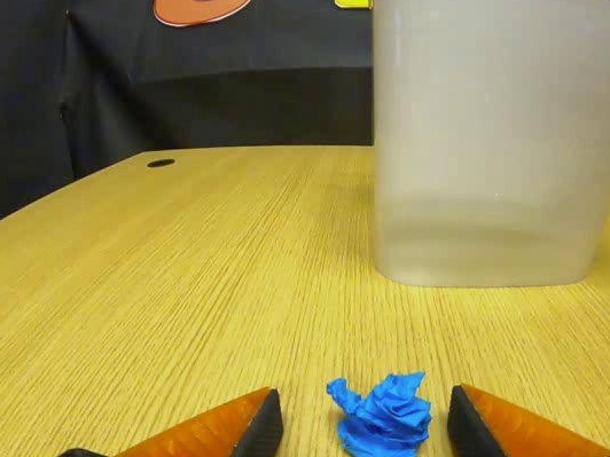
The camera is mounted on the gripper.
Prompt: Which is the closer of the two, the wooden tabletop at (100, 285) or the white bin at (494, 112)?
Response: the white bin

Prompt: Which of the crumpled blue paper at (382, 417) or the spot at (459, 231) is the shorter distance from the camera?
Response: the crumpled blue paper at (382, 417)

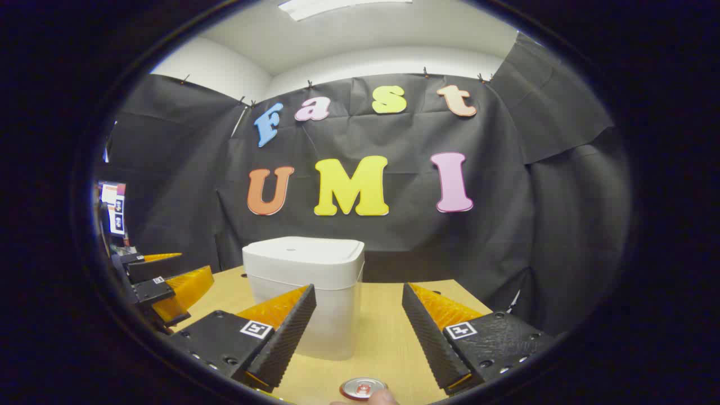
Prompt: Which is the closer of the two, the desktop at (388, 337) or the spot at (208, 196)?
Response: the desktop at (388, 337)

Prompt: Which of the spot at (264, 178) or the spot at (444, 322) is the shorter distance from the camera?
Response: the spot at (444, 322)

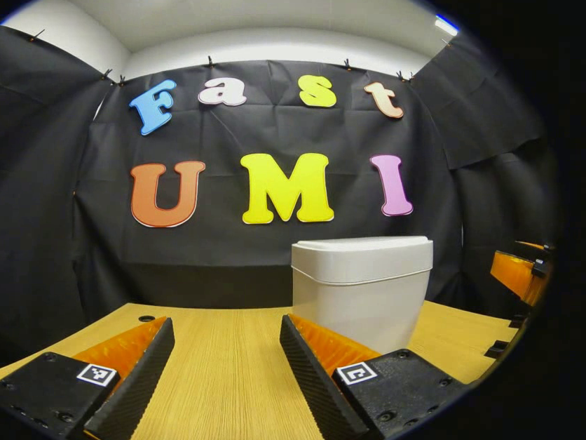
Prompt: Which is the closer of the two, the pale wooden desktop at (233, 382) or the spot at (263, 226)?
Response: the pale wooden desktop at (233, 382)

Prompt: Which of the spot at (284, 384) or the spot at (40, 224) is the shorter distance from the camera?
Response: the spot at (284, 384)

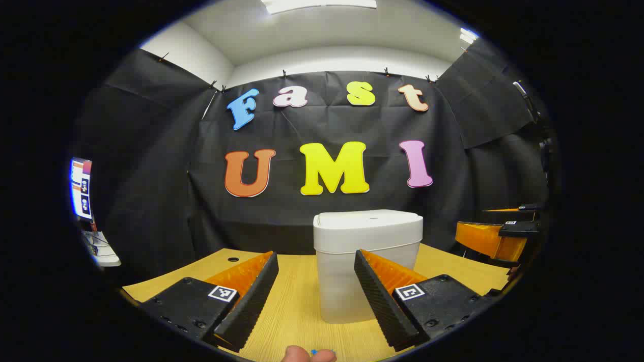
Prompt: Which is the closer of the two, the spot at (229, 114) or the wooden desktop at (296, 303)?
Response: the wooden desktop at (296, 303)

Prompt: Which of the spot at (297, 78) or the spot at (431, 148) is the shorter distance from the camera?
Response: the spot at (431, 148)

